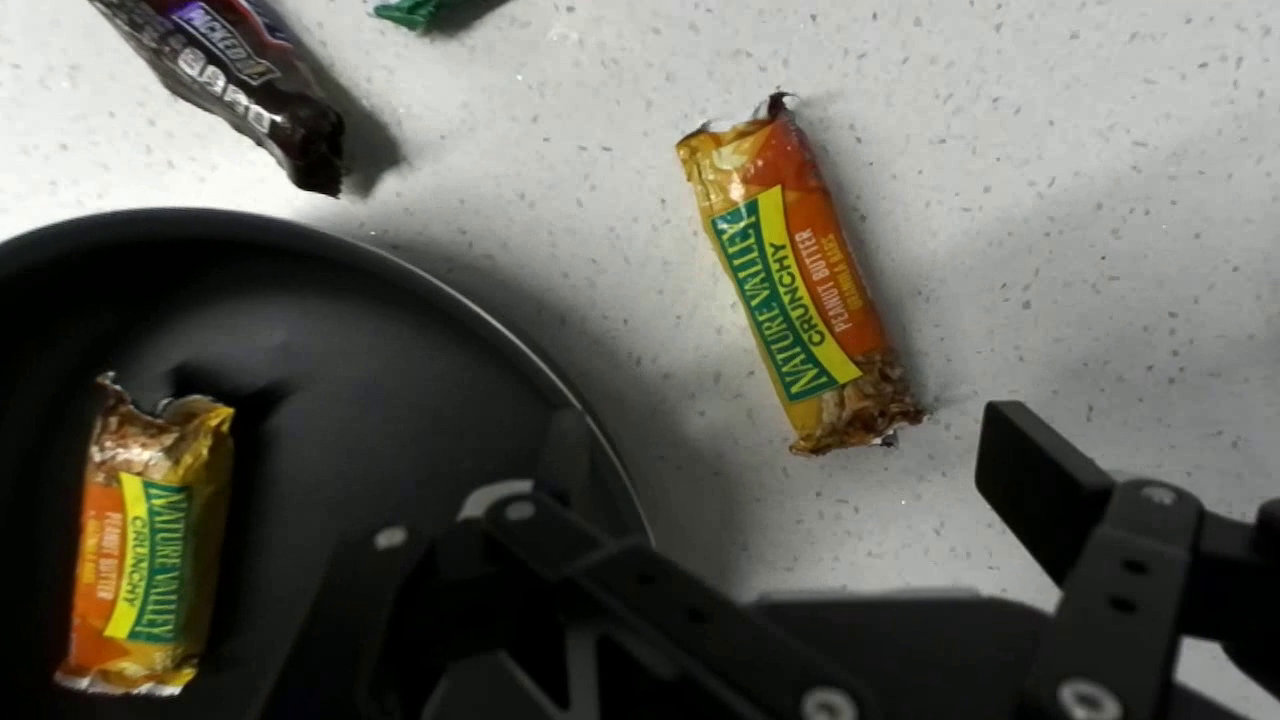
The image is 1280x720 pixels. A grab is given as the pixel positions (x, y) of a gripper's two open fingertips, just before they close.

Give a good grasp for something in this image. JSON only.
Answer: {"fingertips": [[709, 316], [879, 246]]}

